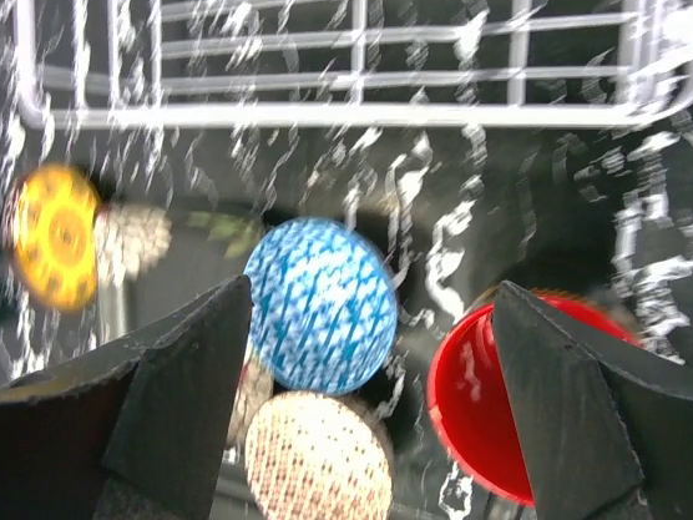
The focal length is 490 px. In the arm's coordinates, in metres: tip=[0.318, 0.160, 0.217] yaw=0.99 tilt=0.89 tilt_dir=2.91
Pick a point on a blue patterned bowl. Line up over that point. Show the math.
Blue patterned bowl: pixel (324, 317)
Spot straight below the gripper: (485, 238)
Gap right in the picture ≈ -0.098 m
Gap up in the picture ≈ -0.051 m
Picture right, in the arm's axes = (cos(yaw), sin(yaw)) = (cos(0.99), sin(0.99)) = (0.549, 0.836)
Picture up, in the arm's axes = (-sin(yaw), cos(yaw)) = (-0.836, 0.549)
Move = gap right × picture right + gap up × picture up = -0.098 × (0.549, 0.836) + (-0.051) × (-0.836, 0.549) = (-0.011, -0.110) m
Target = tip + move = (0.318, 0.160) + (-0.011, -0.110) = (0.307, 0.050) m
Distance to move = √((-0.011)² + (-0.110)²) = 0.111 m
Lined up to begin with (within 0.02 m)? 0.111 ≥ 0.02, so no
